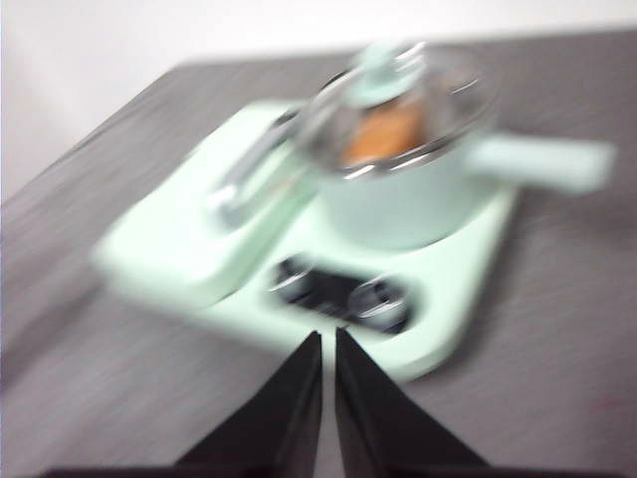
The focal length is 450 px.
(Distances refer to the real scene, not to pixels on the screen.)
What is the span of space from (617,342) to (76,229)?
26.22 inches

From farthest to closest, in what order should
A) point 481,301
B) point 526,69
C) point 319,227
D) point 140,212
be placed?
1. point 526,69
2. point 140,212
3. point 319,227
4. point 481,301

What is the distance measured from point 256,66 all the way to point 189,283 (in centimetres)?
63.3

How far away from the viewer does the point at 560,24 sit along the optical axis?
0.639m

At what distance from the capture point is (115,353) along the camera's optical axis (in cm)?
45.9

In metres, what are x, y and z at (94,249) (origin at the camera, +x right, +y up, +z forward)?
(-0.312, -0.016, 0.605)

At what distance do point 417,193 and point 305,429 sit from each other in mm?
261

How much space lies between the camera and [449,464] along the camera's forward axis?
0.066m

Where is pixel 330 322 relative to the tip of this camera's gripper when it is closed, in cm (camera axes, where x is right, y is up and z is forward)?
(0.2, -3.4, 21.6)

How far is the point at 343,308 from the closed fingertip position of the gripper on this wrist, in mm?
222

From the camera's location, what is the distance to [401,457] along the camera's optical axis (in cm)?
6.8

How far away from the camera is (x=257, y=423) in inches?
3.04

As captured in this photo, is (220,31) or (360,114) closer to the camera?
(360,114)

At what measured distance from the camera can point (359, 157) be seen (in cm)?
34.8

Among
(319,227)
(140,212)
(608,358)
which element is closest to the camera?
(608,358)

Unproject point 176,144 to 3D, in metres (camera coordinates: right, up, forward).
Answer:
(-0.251, 0.155, 0.752)

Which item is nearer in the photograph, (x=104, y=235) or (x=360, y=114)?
(x=360, y=114)

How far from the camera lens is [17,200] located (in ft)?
2.561

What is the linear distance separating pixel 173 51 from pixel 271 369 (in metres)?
0.893

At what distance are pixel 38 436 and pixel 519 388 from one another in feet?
1.377

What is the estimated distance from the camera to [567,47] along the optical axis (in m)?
0.604

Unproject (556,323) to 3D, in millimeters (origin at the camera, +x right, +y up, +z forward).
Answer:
(176, -66, 345)

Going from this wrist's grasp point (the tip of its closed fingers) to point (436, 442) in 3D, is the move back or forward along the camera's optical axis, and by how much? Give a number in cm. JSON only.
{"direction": "back", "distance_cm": 5.2}

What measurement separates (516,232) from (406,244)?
12.4 centimetres

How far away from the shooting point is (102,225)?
642 mm

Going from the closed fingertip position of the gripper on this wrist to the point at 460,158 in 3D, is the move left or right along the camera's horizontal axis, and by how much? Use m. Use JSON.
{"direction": "right", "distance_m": 0.096}

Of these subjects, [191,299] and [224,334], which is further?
[224,334]
